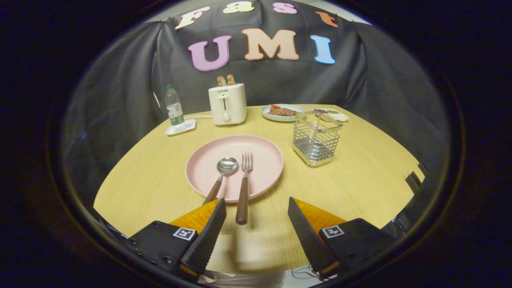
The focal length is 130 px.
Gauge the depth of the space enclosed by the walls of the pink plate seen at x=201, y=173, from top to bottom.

27 millimeters

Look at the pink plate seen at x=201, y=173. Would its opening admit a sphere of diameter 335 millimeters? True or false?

false

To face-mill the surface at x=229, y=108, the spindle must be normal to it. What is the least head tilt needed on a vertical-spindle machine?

88°

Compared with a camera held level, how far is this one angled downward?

35°

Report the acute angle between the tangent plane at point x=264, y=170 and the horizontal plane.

7°

